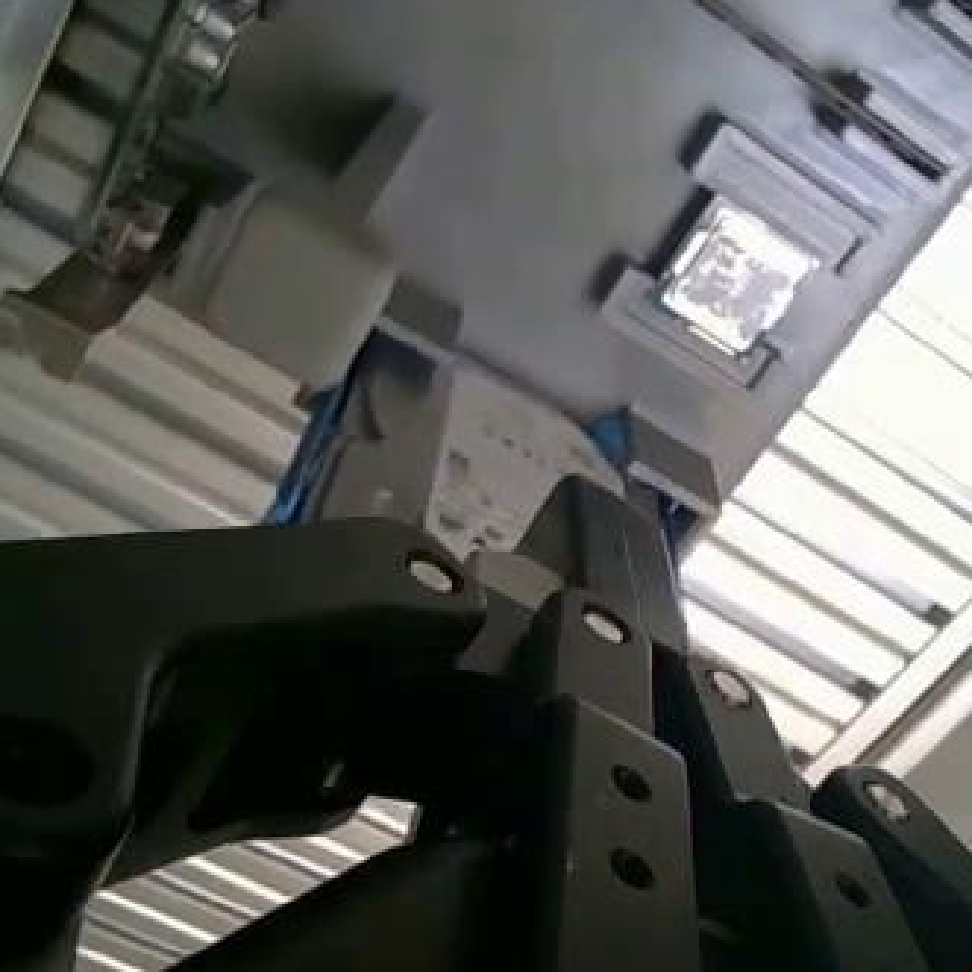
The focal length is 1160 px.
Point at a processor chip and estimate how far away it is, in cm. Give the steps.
Pixel: (729, 283)
Endpoints: (700, 331), (770, 226)
Size in the image = sqrt((770 - 700)^2 + (331 - 226)^2) = 126 px
Real size: about 3.5 cm
Distance = focal length * real size / size in the image = 1160 * 3.5 / 126 = 32.2 cm
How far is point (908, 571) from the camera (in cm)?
41.1
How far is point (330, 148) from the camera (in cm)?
32.8
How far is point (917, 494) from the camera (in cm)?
39.5
